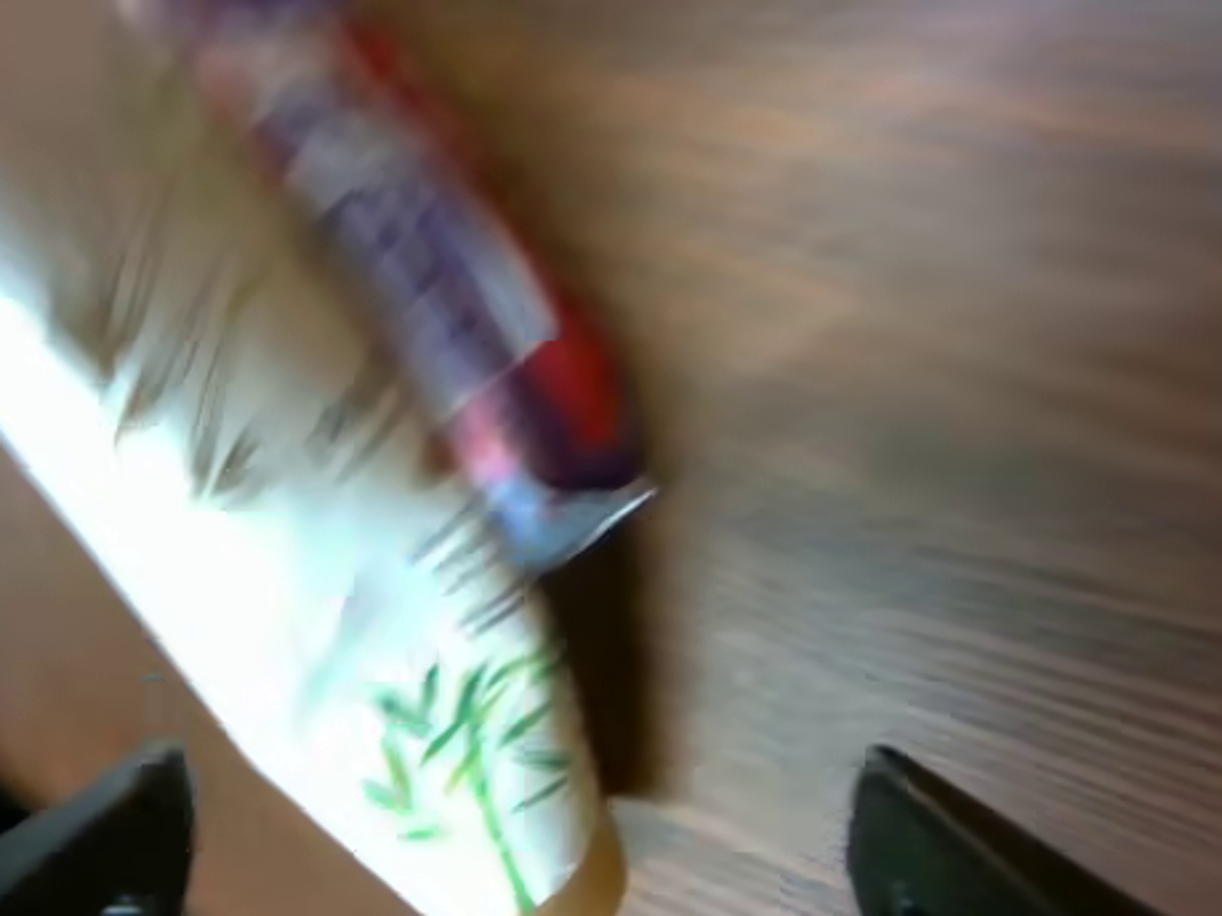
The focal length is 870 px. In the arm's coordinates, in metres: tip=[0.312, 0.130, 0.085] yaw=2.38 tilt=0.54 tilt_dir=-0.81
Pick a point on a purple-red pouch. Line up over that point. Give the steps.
Purple-red pouch: at (432, 254)
Spot straight below the gripper: (766, 491)
Error right in the image ≈ -0.048 m
Error up in the image ≈ 0.047 m
Image right, in the arm's axes = (cos(yaw), sin(yaw)) = (cos(2.38), sin(2.38)) = (-0.724, 0.690)
Image up, in the arm's axes = (-sin(yaw), cos(yaw)) = (-0.690, -0.724)
Move = error right * image right + error up * image up = -0.048 * (-0.724, 0.690) + 0.047 * (-0.690, -0.724) = (0.002, -0.067) m
Target = tip + move = (0.312, 0.130) + (0.002, -0.067) = (0.314, 0.063) m
Length of the move = sqrt(0.002^2 + (-0.067)^2) = 0.067 m
Lined up before moving (within 0.02 m)? 0.067 >= 0.02, so no
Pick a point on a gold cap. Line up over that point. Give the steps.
Gold cap: at (560, 909)
Spot straight below the gripper: (766, 491)
Error right in the image ≈ -0.021 m
Error up in the image ≈ -0.084 m
Image right, in the arm's axes = (cos(yaw), sin(yaw)) = (cos(2.38), sin(2.38)) = (-0.724, 0.690)
Image up, in the arm's axes = (-sin(yaw), cos(yaw)) = (-0.690, -0.724)
Move = error right * image right + error up * image up = -0.021 * (-0.724, 0.690) + (-0.084) * (-0.690, -0.724) = (0.073, 0.046) m
Target = tip + move = (0.312, 0.130) + (0.073, 0.046) = (0.385, 0.176) m
Length of the move = sqrt(0.073^2 + 0.046^2) = 0.086 m
Lined up before moving (within 0.02 m)? 0.086 >= 0.02, so no
